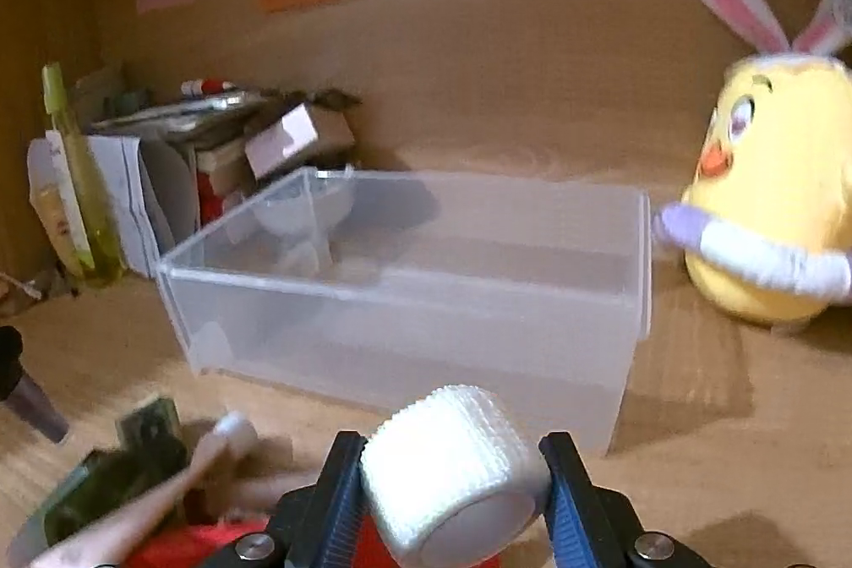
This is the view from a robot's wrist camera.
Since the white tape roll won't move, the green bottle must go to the right in the image to meet it.
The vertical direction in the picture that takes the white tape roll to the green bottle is up.
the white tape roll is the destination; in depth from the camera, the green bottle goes closer
